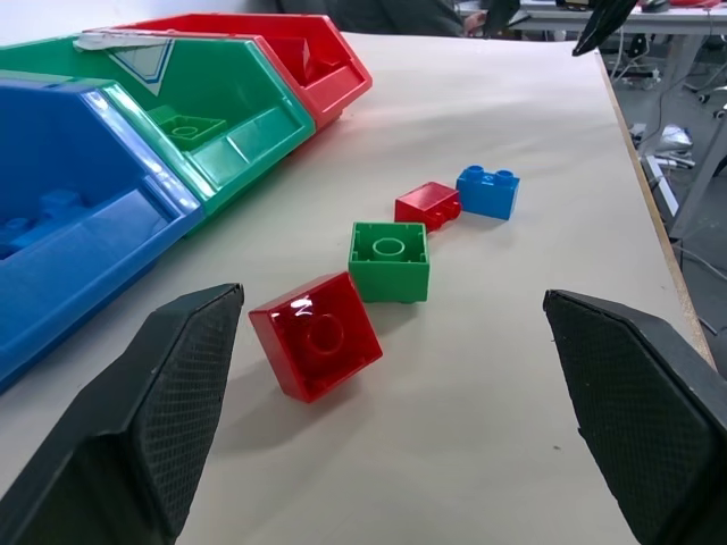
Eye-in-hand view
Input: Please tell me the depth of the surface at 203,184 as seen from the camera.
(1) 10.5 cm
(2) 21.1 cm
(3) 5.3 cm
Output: (2)
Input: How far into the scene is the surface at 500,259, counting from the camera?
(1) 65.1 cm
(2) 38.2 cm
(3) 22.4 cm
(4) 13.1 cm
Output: (3)
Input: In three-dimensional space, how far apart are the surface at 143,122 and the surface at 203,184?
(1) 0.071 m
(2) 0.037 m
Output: (2)
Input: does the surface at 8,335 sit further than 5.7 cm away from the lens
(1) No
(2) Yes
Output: (2)
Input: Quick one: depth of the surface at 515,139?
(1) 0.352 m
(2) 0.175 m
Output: (1)
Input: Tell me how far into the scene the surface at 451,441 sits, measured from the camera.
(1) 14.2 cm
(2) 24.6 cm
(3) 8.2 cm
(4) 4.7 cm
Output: (1)
